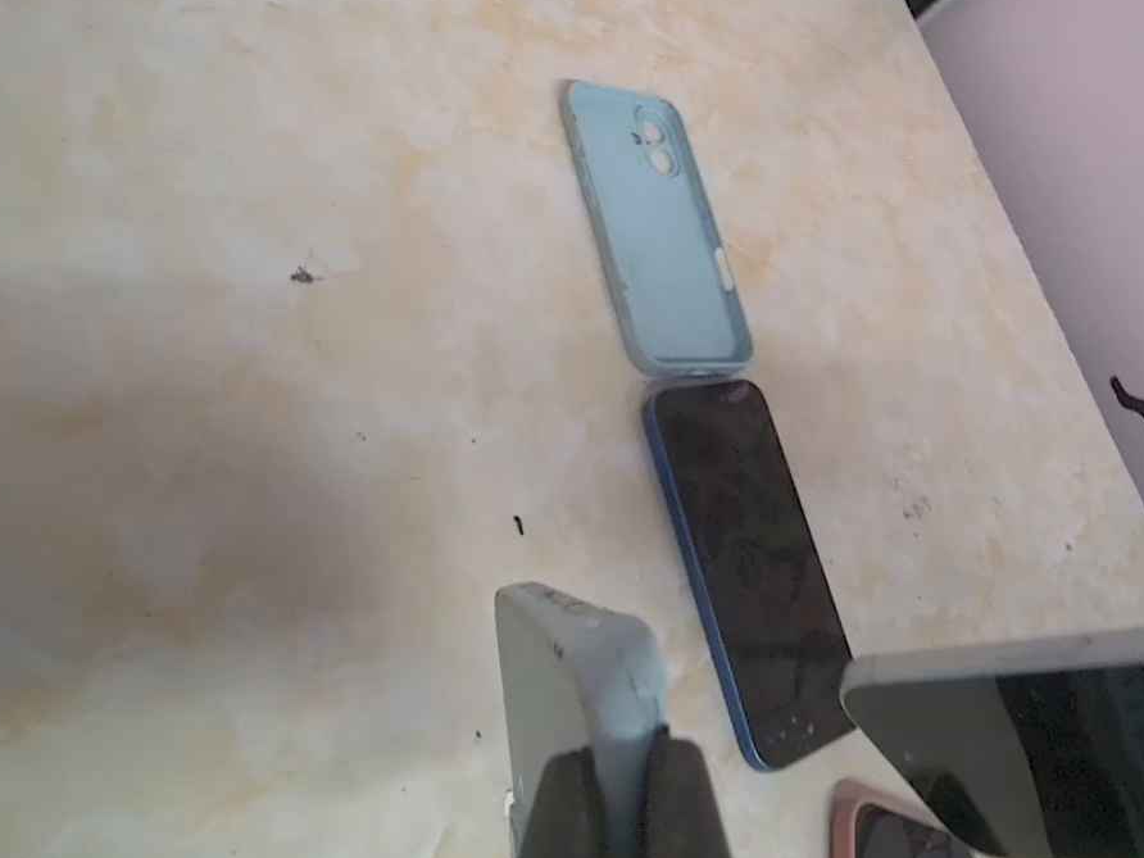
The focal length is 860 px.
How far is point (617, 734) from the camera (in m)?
0.090
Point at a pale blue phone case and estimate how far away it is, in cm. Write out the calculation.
Position in the image: (667, 267)
Endpoints: (618, 89), (697, 375)
Span in the image = √((697 − 618)² + (375 − 89)²) = 297 px
Actual span ≈ 15.4 cm
Depth = focal length × actual span ÷ span in the image = 860 × 15.4 ÷ 297 = 44.6 cm
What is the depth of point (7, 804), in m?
0.206
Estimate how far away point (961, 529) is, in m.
0.474
